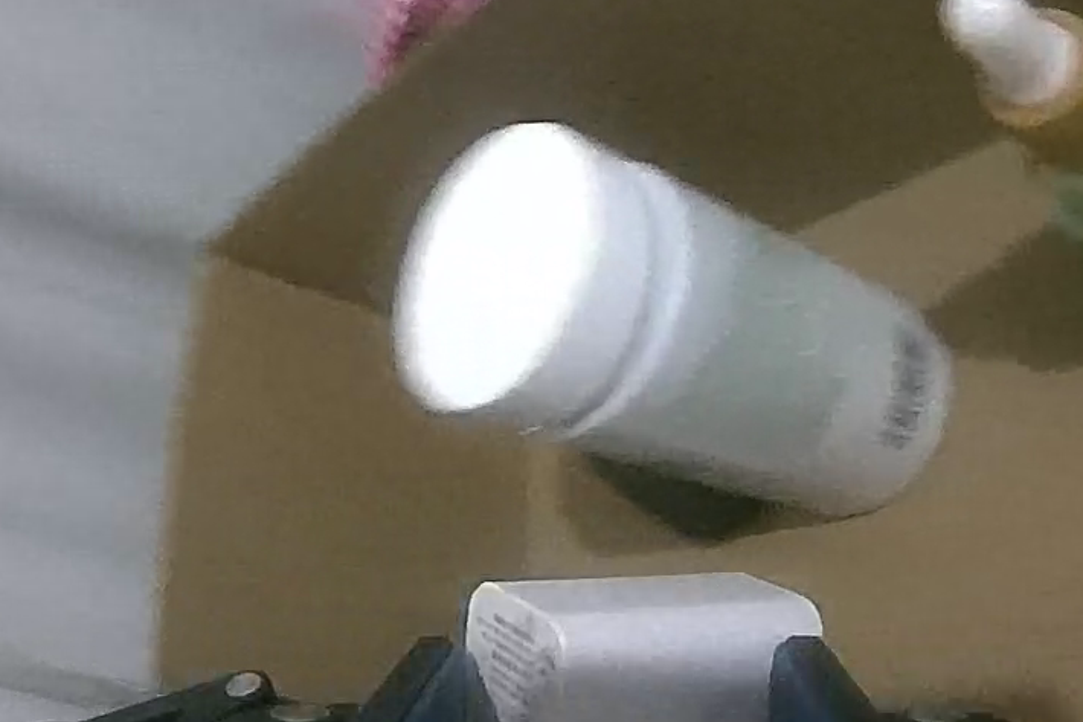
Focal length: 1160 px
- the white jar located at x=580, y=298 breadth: 2.0 in.
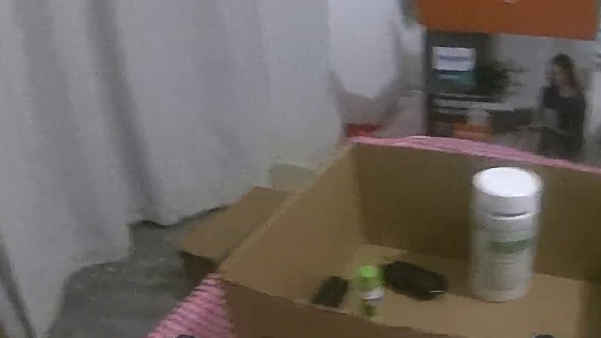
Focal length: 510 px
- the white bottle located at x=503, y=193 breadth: 2.1 in.
